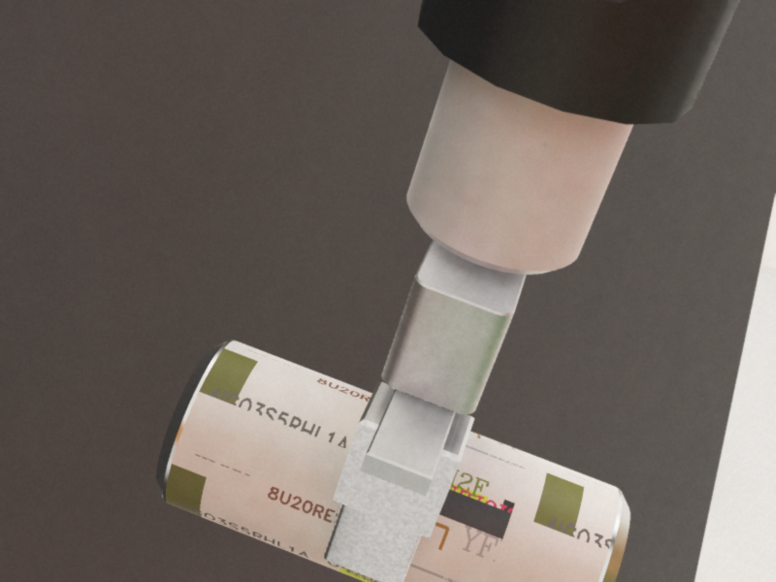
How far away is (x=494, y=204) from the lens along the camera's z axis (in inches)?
11.18

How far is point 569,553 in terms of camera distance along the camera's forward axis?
0.333 meters

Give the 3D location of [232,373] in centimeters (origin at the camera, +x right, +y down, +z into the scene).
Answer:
(-4.5, 2.4, 34.8)

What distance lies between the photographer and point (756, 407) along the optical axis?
103.56 inches

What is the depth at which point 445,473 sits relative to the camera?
0.962 ft

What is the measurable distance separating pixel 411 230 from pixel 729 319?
0.505 m

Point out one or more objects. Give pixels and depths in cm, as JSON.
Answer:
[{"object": "can", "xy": [291, 452], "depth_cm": 33.8}]

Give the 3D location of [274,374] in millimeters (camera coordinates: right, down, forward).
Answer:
(-33, 25, 352)

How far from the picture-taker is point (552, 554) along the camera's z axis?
0.333 meters

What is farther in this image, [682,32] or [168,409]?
[168,409]

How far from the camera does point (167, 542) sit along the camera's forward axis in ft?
1.607

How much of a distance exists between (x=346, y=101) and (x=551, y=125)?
23.4cm

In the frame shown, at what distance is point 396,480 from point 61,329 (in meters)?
0.179

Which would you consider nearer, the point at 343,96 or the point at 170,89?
the point at 170,89

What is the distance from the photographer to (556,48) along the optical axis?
252 millimetres

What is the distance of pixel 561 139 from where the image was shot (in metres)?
0.274

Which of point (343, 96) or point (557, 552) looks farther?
point (343, 96)
